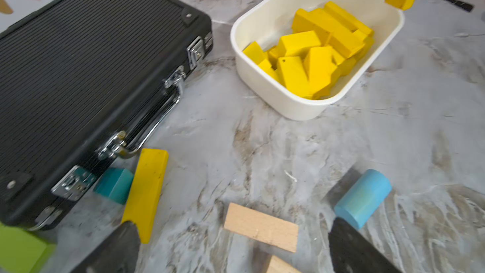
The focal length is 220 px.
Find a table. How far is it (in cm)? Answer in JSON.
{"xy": [435, 121], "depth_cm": 31.2}
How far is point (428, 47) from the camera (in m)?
0.381
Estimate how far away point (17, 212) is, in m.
0.186
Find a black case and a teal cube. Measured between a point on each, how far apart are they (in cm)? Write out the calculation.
Black case: at (58, 77), depth ≈ 25.0 cm
Teal cube: at (115, 184), depth ≈ 22.1 cm
Difference across the image ≈ 13.0 cm
Depth difference = 25.0 - 22.1 = 2.9 cm
Straight-line distance = √(difference across the image² + depth difference²) = √(13.0² + 2.9²) = 13.3 cm
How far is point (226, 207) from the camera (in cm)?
24.8
